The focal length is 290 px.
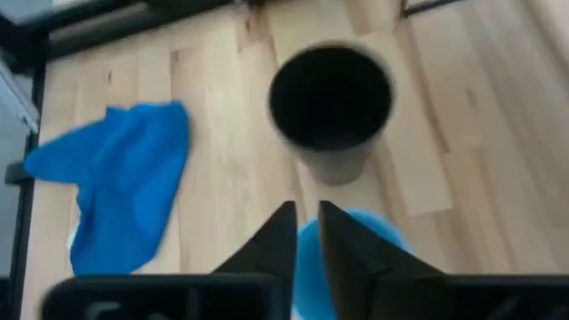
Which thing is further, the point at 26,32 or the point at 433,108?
the point at 26,32

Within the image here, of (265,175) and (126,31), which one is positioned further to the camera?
(126,31)

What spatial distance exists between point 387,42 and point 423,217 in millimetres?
193

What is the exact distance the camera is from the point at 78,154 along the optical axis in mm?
360

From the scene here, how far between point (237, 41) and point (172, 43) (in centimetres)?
9.4

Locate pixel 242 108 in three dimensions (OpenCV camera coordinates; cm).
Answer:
(-4.9, -5.9, 34.1)

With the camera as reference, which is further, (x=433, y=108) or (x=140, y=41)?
(x=140, y=41)

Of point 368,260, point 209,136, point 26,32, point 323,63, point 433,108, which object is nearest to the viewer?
point 368,260

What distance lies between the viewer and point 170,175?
1.069 ft

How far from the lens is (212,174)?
1.063ft

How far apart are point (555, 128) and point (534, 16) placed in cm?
12.5

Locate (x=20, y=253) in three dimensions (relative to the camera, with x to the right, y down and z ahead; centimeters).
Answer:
(-31.3, 11.1, 34.4)

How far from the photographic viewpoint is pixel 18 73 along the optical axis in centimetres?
40.1

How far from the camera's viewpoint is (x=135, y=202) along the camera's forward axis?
324mm

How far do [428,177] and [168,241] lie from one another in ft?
0.89

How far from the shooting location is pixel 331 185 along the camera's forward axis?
0.29 m

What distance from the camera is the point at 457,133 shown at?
28.4cm

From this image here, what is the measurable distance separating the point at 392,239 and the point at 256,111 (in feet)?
0.69

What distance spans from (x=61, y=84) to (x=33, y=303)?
0.932 ft

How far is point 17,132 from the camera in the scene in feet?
1.30

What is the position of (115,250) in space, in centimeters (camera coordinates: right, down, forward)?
(-18.3, 9.8, 31.5)

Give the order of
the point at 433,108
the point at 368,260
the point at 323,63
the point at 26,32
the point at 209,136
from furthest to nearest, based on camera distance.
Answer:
the point at 26,32 > the point at 209,136 > the point at 433,108 > the point at 323,63 > the point at 368,260

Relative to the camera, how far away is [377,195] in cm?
28.2
